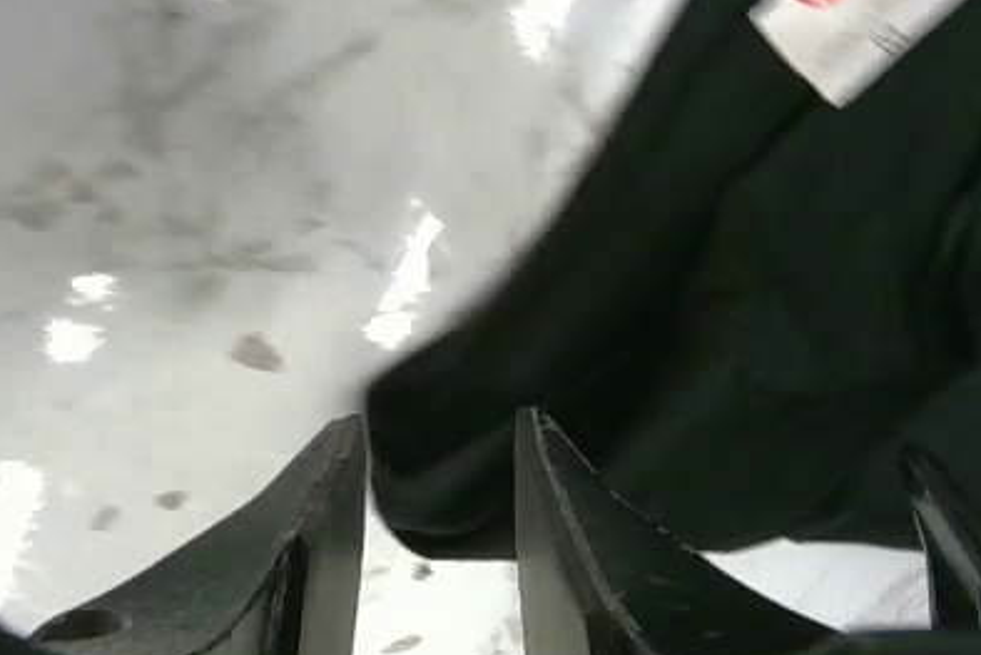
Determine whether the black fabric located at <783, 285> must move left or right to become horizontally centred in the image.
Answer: left
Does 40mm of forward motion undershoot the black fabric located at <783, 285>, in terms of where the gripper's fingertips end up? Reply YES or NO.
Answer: YES
